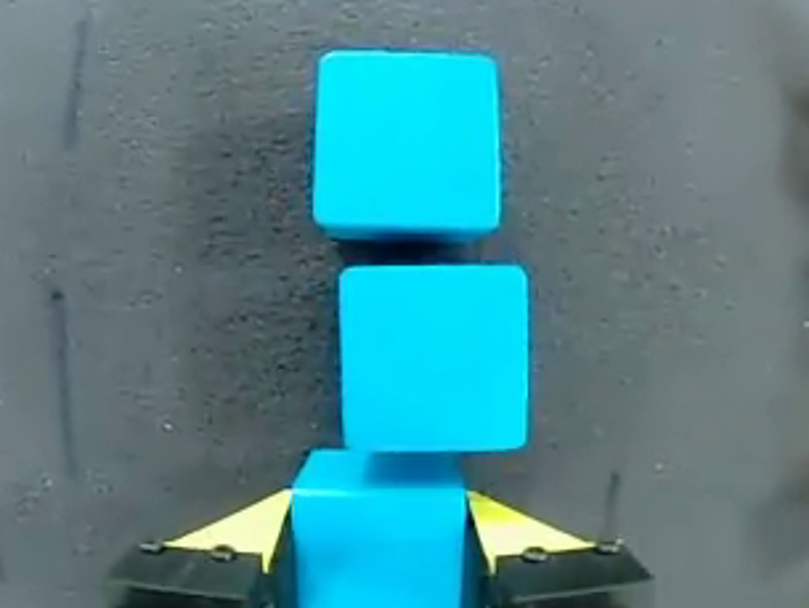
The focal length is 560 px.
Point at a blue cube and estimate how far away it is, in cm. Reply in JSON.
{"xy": [409, 123], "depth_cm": 8.7}
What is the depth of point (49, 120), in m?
0.120
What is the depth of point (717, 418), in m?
0.114
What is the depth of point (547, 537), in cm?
8.1
